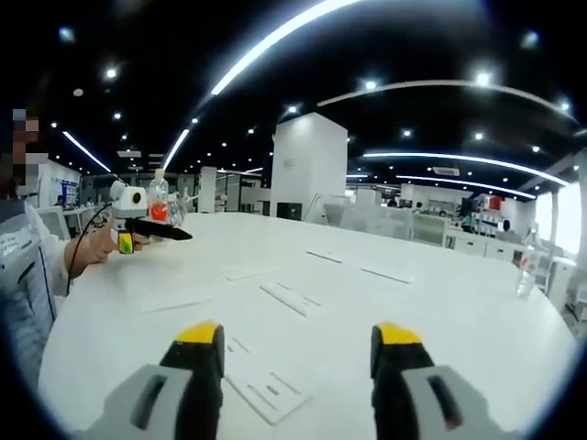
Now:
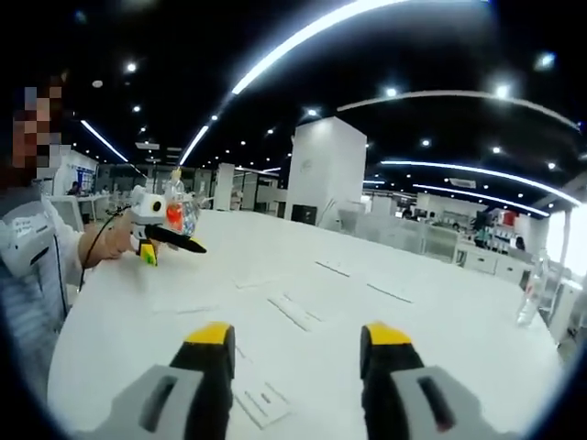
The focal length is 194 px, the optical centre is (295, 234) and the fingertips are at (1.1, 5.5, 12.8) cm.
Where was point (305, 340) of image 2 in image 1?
[305, 325]
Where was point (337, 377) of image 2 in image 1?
[344, 359]
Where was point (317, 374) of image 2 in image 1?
[324, 359]
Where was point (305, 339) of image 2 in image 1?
[305, 324]
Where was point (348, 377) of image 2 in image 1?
[355, 359]
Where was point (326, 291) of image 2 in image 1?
[320, 278]
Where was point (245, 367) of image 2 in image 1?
[245, 359]
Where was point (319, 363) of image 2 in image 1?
[324, 347]
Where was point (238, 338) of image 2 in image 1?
[228, 335]
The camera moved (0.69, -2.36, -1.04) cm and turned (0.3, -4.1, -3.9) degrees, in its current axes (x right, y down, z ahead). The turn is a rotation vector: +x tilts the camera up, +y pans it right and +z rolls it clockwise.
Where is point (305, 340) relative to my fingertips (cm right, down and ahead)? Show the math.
Match in image 1: (305, 325)
Lens distortion: too large to triangulate
Depth by eye ~ 21.7 cm
Right of the camera ~ 1.3 cm
Down from the camera ~ 13.4 cm
Offset = (right, down, depth) - fingertips = (1.3, 13.4, 21.7) - (1.1, 5.5, 12.8) = (0.2, 7.9, 8.9) cm
Between the fingers? no
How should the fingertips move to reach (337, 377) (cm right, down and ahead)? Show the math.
Match in image 1: (344, 359)
Lens distortion: too large to triangulate
Depth by eye ~ 15.7 cm
Right of the camera ~ 4.4 cm
Down from the camera ~ 14.8 cm
Offset = (right, down, depth) - fingertips = (4.4, 14.8, 15.7) - (1.1, 5.5, 12.8) = (3.3, 9.3, 2.9) cm
Between the fingers? no
